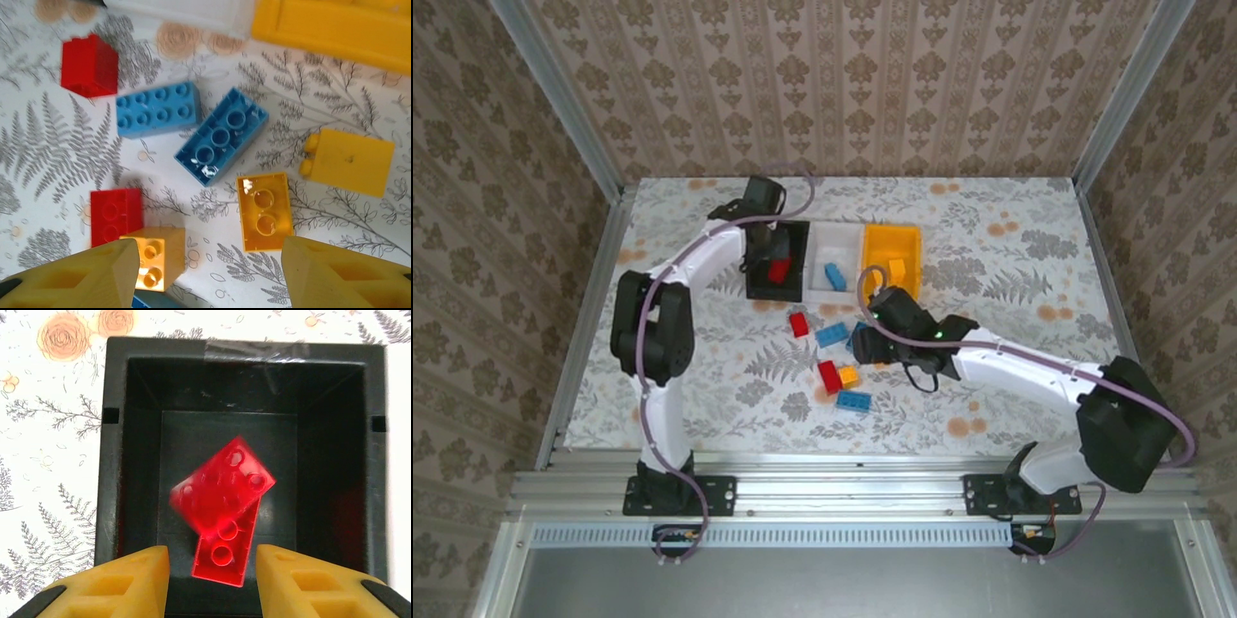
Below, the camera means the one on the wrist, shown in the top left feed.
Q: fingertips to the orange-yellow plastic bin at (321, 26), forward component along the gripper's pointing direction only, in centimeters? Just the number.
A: 9.2
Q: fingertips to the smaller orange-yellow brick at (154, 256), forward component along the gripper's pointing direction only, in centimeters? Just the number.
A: 4.3
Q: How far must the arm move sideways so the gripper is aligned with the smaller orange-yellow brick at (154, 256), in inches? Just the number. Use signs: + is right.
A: -1.3
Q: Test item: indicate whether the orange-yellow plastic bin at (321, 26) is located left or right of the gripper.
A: right
